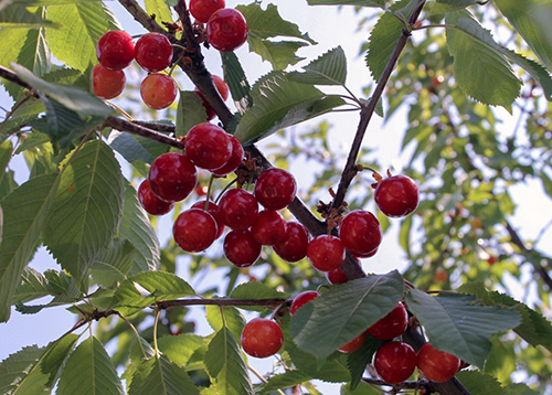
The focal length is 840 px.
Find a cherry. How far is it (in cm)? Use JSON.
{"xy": [172, 177], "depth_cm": 36.6}
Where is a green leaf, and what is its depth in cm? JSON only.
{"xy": [85, 207], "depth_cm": 36.7}
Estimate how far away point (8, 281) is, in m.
0.350
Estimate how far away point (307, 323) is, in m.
0.318
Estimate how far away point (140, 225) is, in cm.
46.7
